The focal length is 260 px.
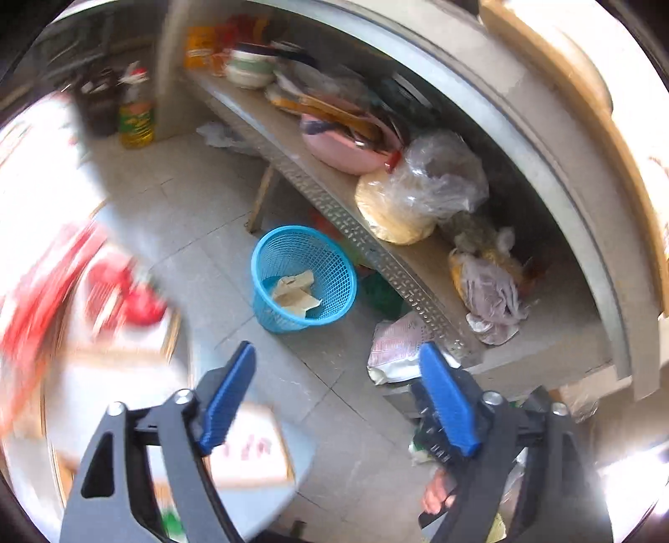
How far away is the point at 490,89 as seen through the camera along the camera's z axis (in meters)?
0.179

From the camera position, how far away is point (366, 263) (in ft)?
2.462

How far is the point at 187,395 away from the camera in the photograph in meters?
0.072

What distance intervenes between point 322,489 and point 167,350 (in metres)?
0.641

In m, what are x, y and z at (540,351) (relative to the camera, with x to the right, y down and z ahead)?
(0.387, 0.133, 0.352)

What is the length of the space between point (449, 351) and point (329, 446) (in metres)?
0.407

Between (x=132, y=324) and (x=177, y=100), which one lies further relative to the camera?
(x=177, y=100)

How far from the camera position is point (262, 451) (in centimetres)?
14.8

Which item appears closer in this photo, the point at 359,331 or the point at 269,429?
the point at 269,429

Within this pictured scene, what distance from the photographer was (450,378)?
0.288 ft

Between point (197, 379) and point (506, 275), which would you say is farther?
point (506, 275)

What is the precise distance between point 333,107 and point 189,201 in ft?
1.831

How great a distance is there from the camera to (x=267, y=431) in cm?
16.3

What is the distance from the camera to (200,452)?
55 mm

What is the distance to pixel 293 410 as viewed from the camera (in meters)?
0.606

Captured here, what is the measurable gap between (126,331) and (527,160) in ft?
1.462

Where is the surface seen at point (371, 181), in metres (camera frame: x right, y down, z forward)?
(0.077, -0.204, 0.494)

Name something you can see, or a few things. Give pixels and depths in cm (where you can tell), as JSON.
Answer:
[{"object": "metal shelf", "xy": [376, 255], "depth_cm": 51.3}, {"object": "pink basin", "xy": [338, 150], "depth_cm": 47.6}, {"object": "blue mesh waste basket", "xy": [330, 271]}, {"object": "white bag", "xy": [396, 347], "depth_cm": 70.6}]
